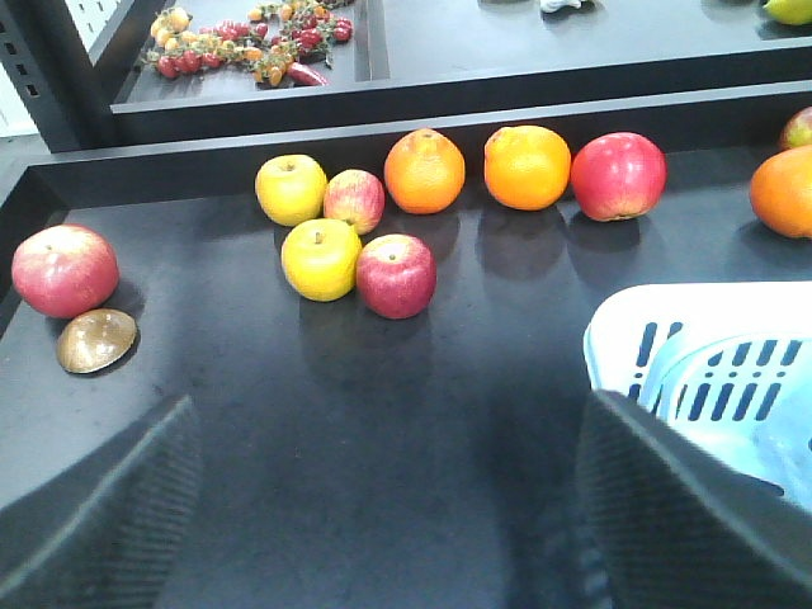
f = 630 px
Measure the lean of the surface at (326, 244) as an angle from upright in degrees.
83
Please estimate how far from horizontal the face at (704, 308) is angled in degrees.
70
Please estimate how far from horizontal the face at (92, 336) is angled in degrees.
25
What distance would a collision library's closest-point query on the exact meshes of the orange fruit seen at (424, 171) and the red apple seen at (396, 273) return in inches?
3.9
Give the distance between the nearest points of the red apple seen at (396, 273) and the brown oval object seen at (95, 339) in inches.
8.6
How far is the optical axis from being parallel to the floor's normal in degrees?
43
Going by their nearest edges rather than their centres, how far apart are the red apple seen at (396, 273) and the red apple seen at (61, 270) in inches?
9.7
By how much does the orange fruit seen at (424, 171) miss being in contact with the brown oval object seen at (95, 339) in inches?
11.6
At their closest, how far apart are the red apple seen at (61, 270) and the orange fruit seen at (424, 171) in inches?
11.4
